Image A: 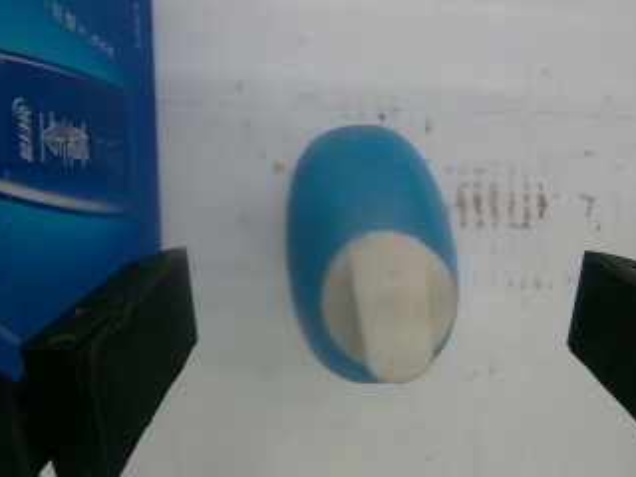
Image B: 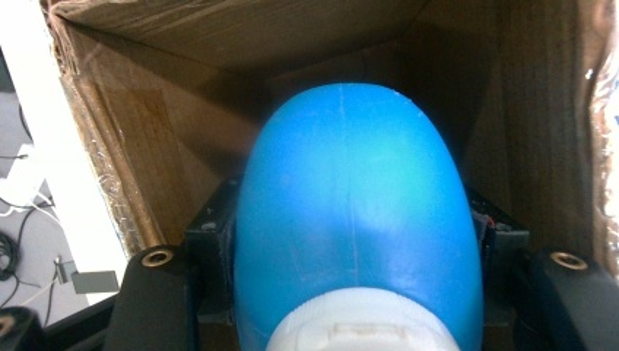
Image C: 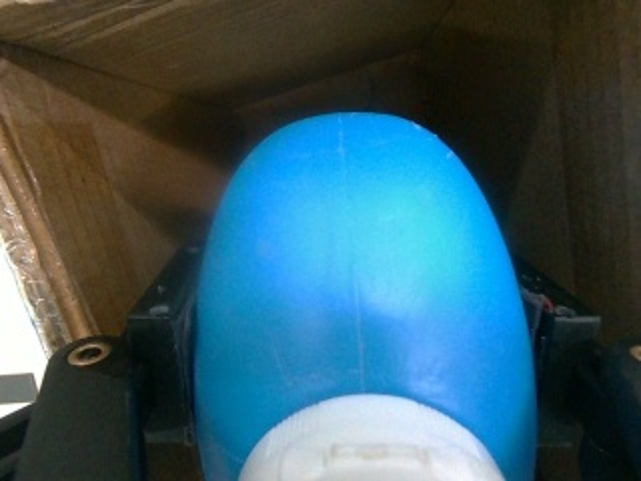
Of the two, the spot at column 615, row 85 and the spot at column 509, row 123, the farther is the spot at column 509, row 123.
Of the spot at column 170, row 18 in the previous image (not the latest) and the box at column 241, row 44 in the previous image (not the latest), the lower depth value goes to the spot at column 170, row 18 in the previous image (not the latest).
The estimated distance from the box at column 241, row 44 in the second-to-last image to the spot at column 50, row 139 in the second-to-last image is 25.4cm.
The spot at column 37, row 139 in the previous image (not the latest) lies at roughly 27.1cm from the camera.
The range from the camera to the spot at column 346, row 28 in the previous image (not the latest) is 13.1cm.
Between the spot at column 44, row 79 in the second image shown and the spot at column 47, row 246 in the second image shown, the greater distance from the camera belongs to the spot at column 47, row 246 in the second image shown.
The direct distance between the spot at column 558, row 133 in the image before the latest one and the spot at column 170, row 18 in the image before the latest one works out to 8.7cm.
